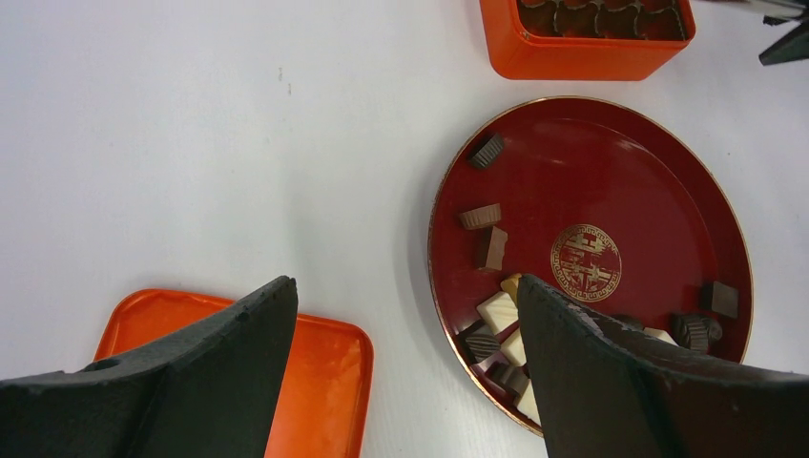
- Say the red plate @ column 593, row 178 is blown leftward. Does it drift toward the edge or the middle of the image?
(A) the middle
(B) the edge
- A
- Switching this landscape shot to portrait by rotating it 90 degrees to the right, is the round tan emblem @ column 585, row 257 below or above the orange lid @ column 319, row 422?
(A) above
(B) below
- B
- With the camera held level facing south, which way from centre lies the red plate @ column 593, row 178, east or west?
(A) east
(B) west
- B
- Should an alarm that triggers when the orange lid @ column 319, row 422 is left of the gripper in the camera view stay silent?
(A) yes
(B) no
- B
